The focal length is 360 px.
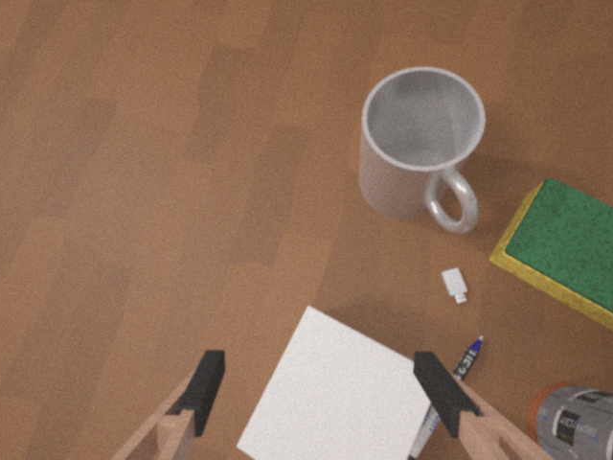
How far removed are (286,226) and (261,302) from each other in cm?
7.3

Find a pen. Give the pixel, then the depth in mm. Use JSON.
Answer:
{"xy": [431, 416], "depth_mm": 275}

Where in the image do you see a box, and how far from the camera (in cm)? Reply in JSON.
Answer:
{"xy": [336, 399], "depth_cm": 21.6}

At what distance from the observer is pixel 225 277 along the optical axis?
33.2 cm

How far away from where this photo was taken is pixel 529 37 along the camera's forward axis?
363 mm

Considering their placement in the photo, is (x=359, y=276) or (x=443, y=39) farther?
(x=443, y=39)

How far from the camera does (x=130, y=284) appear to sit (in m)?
0.34

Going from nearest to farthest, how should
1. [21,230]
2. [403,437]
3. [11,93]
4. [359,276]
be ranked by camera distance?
[403,437] → [359,276] → [21,230] → [11,93]

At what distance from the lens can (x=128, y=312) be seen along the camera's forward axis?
334mm

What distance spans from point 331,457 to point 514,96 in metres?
0.34

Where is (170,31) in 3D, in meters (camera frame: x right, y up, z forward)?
(-0.158, 0.232, 0.421)

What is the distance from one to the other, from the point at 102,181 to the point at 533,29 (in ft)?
1.52

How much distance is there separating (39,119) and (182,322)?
0.30 m

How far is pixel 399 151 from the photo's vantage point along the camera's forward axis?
1.121ft

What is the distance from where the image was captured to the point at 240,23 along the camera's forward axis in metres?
0.41

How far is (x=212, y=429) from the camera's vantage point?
29.8 cm

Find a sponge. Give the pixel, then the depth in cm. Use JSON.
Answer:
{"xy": [598, 259], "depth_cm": 26.5}

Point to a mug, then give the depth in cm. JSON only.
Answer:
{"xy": [420, 136], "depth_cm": 32.8}

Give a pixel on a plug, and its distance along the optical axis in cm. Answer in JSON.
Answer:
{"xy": [455, 285], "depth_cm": 30.0}

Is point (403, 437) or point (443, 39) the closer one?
point (403, 437)

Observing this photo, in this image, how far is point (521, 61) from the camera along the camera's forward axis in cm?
35.7

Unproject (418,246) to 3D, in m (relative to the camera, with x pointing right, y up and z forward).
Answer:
(0.098, -0.015, 0.320)
